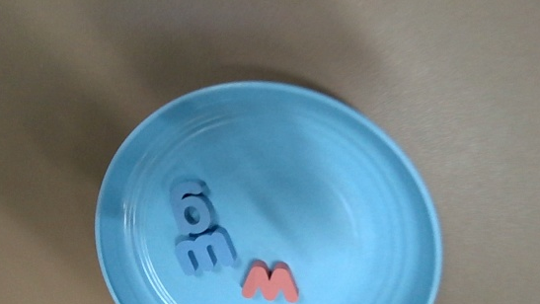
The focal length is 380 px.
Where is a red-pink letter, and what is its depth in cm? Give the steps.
Pixel: (270, 282)
Edges: (245, 278), (295, 283)
Apparent span = √((295 − 245)² + (283 − 278)²) = 50 px
Physical span ≈ 3.1 cm
Depth = focal length × physical span ÷ apparent span = 380 × 3.1 ÷ 50 = 23.6 cm
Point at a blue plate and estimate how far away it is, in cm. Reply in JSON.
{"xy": [362, 217], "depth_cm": 21.3}
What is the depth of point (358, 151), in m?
0.197
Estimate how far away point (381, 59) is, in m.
0.194
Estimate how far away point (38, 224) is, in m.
0.270
